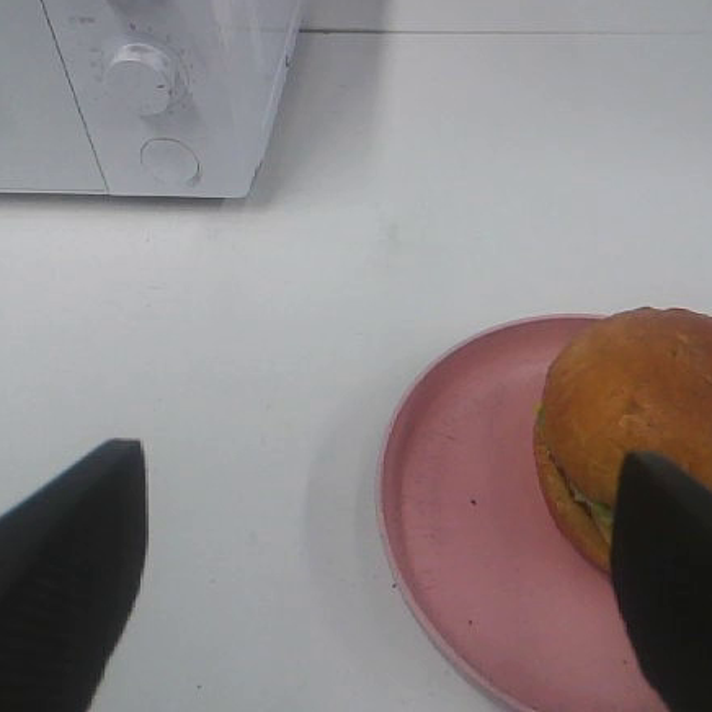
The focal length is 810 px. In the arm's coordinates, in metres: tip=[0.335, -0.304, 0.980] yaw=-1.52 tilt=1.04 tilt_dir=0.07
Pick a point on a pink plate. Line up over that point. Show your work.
Pink plate: at (462, 525)
Spot straight below the gripper: below the picture
Gap right in the picture ≈ 0.032 m
Gap up in the picture ≈ 0.101 m
Picture right, in the arm's axes = (cos(yaw), sin(yaw)) = (cos(-1.52), sin(-1.52)) = (0.051, -0.999)
Picture up, in the arm's axes = (-sin(yaw), cos(yaw)) = (0.999, 0.051)
Move = gap right * picture right + gap up * picture up = 0.032 * (0.051, -0.999) + 0.101 * (0.999, 0.051) = (0.103, -0.027) m
New position = tip + move = (0.335, -0.304) + (0.103, -0.027) = (0.438, -0.331) m
Length of the move = sqrt(0.103^2 + (-0.027)^2) = 0.106 m
Lined up before the move (within 0.02 m)? 0.106 >= 0.02, so no
